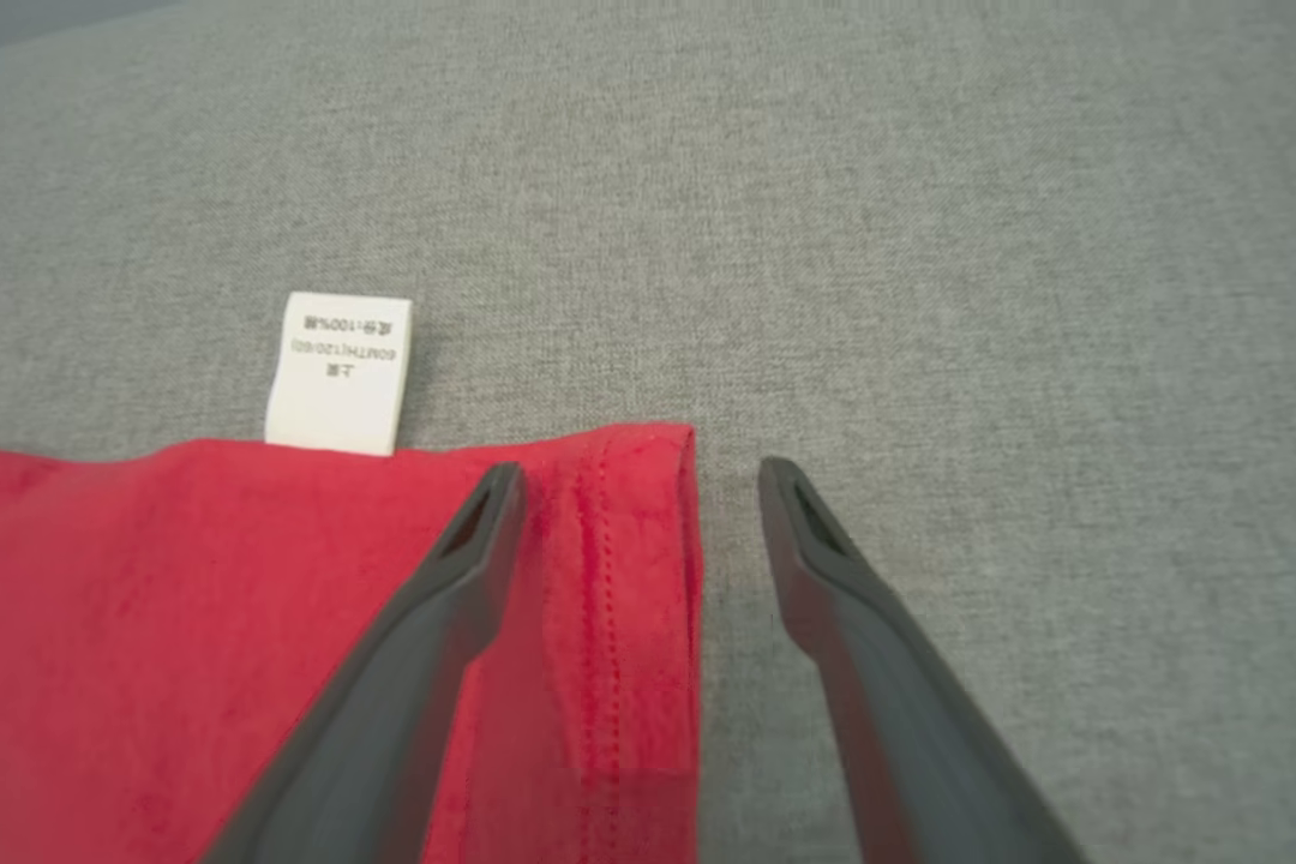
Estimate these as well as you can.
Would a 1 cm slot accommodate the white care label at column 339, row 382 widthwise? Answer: No.
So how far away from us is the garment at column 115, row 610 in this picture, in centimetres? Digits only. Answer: 11.0
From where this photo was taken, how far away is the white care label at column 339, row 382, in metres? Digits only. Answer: 0.116
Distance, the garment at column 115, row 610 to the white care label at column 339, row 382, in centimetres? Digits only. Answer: 6.1
